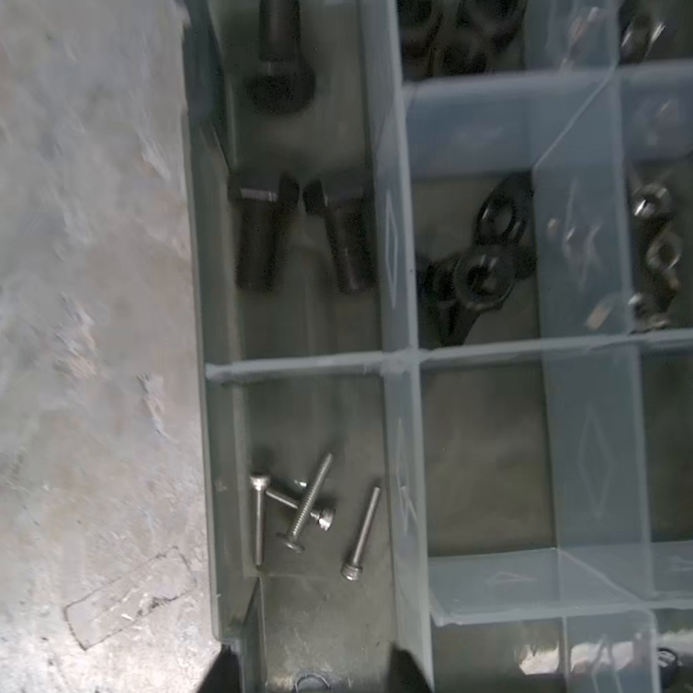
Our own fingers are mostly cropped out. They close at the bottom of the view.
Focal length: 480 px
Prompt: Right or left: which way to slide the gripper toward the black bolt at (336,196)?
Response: right

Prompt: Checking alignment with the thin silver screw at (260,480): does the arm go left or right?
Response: left

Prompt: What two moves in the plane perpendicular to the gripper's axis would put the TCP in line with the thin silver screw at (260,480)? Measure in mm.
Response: left: 16 mm, then down: 22 mm

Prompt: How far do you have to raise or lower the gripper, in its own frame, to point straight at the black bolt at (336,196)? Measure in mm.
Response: up: 74 mm

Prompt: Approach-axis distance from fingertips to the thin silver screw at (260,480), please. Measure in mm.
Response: 96 mm

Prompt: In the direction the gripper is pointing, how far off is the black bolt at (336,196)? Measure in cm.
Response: 12.5 cm

